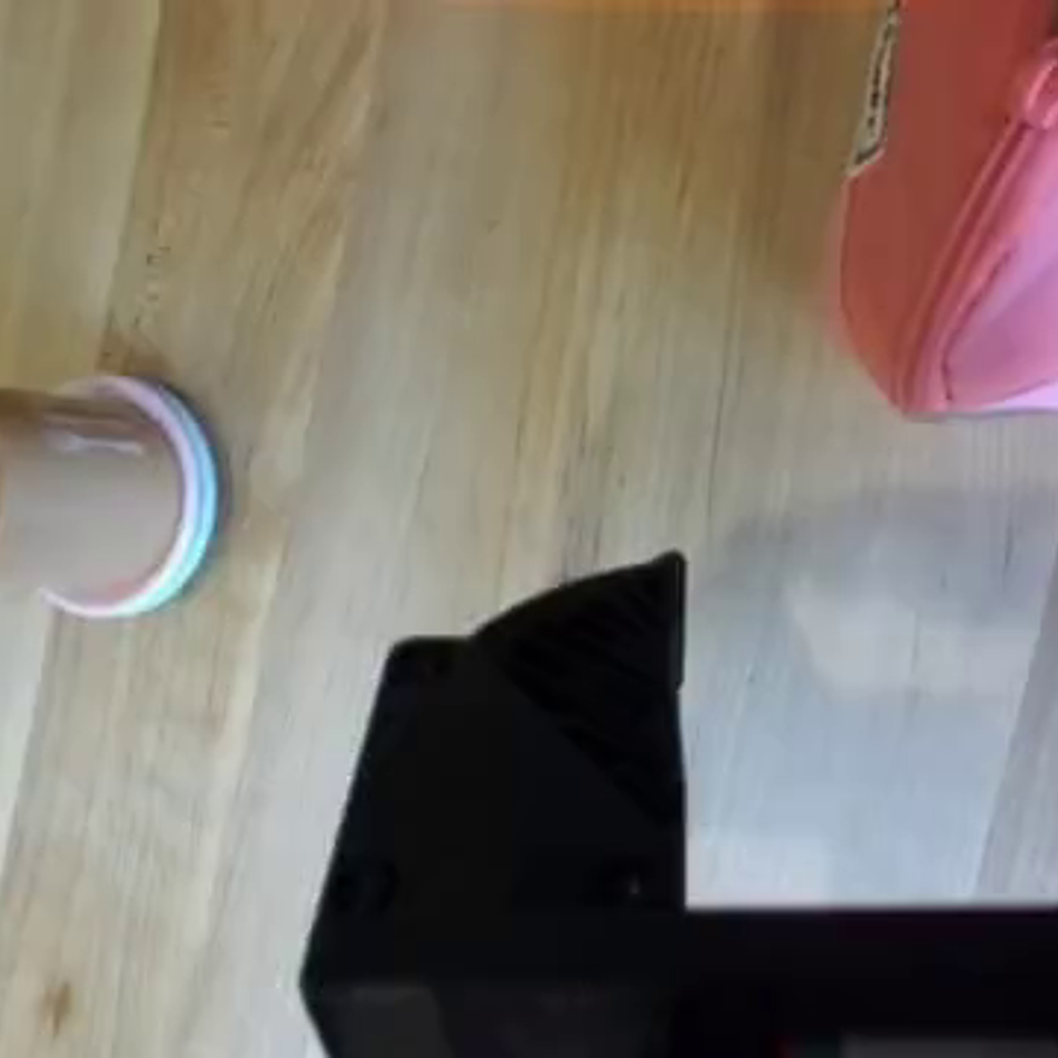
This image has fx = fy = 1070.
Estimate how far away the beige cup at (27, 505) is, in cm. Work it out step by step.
Actual size ≈ 5.5 cm
Endpoints: (20, 585), (39, 395)
Size in the image = sqrt((39 - 20)^2 + (585 - 395)^2) = 191 px
Depth = focal length * actual size / size in the image = 1070 * 5.5 / 191 = 30.8 cm
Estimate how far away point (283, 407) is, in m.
0.344
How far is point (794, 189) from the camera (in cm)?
29.1
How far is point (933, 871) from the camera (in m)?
0.274
